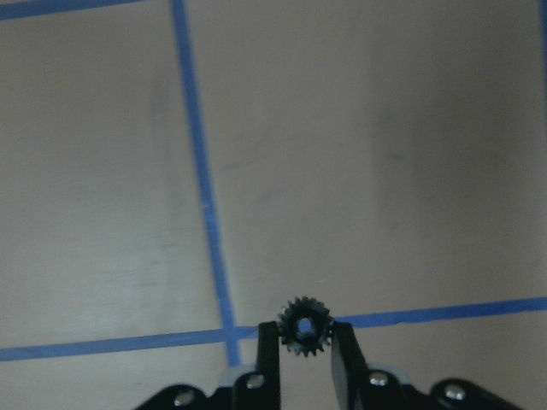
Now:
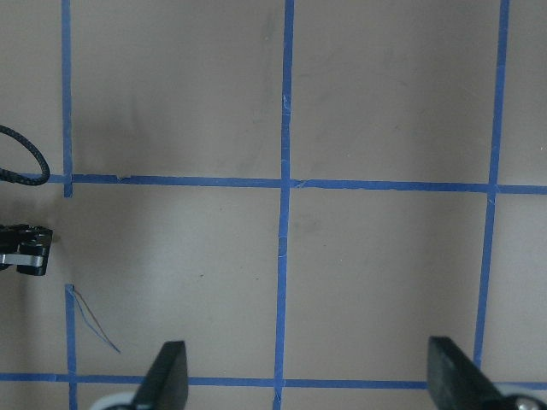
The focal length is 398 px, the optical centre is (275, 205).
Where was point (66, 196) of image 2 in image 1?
out of view
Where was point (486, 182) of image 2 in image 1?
out of view
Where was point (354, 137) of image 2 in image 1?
[326, 249]
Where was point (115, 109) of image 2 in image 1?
out of view
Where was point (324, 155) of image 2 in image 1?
[283, 283]
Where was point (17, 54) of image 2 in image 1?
out of view
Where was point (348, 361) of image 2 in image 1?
out of view
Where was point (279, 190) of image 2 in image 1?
[222, 345]
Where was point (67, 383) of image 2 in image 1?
out of view
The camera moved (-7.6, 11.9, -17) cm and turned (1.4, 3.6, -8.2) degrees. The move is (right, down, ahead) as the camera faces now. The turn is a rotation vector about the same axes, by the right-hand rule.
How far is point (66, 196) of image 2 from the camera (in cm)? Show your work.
In image 1: out of view, so can't triangulate
Estimated depth: about 45.2 cm
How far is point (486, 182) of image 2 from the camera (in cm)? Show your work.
In image 1: out of view, so can't triangulate
Estimated depth: about 45.6 cm
